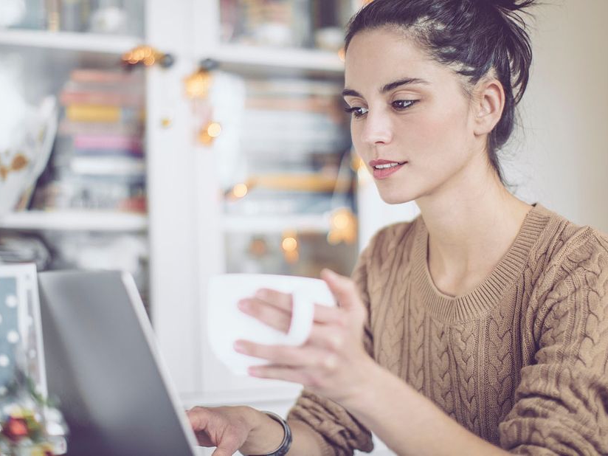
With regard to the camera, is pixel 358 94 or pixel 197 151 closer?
pixel 358 94

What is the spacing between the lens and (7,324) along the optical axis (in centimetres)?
68

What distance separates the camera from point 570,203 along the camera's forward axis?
94.0 inches

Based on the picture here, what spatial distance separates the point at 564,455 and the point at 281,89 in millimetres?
1447

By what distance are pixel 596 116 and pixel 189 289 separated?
1582 mm

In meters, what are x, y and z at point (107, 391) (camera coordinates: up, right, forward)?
(-0.14, -0.17, 0.61)

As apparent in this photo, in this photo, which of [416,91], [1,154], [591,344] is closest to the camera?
[591,344]

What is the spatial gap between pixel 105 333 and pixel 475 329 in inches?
23.9

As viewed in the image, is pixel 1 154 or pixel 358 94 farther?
pixel 1 154

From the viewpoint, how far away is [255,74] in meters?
1.96

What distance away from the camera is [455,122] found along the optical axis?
3.33 feet

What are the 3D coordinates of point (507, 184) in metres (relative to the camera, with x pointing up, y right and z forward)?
(0.07, 0.33, 1.14)

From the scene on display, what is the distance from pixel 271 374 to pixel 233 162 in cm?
138

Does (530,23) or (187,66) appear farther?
(530,23)

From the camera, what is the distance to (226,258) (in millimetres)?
1851

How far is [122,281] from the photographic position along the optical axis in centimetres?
54

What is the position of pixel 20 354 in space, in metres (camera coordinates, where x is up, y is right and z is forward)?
(-0.12, -0.28, 0.68)

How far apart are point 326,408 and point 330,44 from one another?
4.05 ft

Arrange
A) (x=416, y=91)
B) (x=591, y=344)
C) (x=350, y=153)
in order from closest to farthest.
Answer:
(x=591, y=344), (x=416, y=91), (x=350, y=153)

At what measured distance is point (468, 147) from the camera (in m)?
1.04

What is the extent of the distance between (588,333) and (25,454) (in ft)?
2.02

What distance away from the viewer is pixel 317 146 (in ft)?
6.65

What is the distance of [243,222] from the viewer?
1.87m
